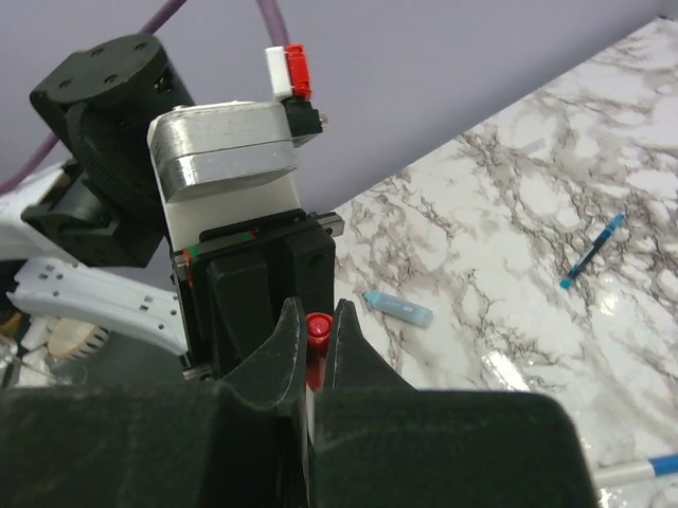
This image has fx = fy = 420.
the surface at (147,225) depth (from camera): 262 mm.
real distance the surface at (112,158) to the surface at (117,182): 16 mm.
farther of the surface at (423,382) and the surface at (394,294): The surface at (394,294).
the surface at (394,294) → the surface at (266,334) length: 383 mm.
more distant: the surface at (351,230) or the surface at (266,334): The surface at (351,230).
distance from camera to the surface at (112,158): 195 mm.
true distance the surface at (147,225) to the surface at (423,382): 331 mm.
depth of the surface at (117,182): 207 mm.
